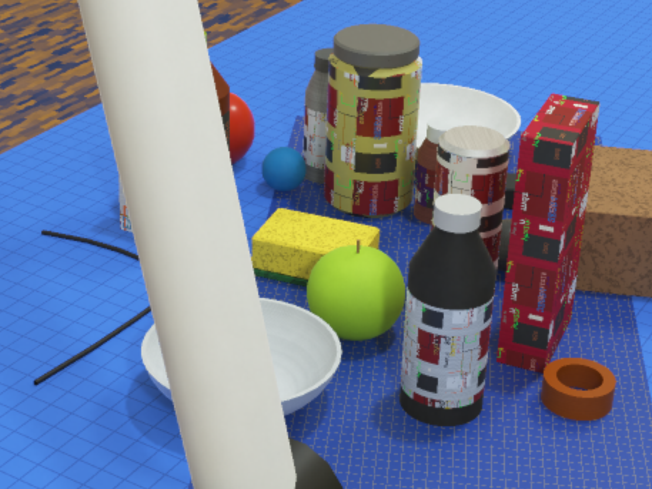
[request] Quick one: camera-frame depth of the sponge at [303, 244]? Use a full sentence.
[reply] In camera coordinates, the sponge at [303, 244] has a depth of 43.2 in.
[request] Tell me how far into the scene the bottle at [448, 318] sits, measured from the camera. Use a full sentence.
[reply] Measured from the camera, the bottle at [448, 318] is 36.0 in away.
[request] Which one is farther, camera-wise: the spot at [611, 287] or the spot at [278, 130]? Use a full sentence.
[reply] Out of the spot at [611, 287] and the spot at [278, 130], the one further from the camera is the spot at [278, 130].
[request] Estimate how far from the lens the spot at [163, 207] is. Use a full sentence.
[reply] The depth at the spot at [163, 207] is 22.0 in.
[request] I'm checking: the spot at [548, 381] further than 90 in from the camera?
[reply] no
